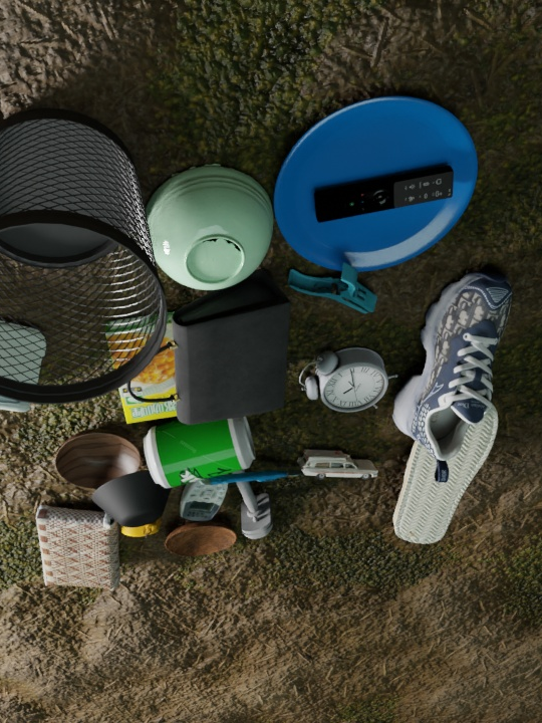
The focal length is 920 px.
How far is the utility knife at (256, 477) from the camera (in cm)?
132.3
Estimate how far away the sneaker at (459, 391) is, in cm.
116.1
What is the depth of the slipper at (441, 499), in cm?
134.7
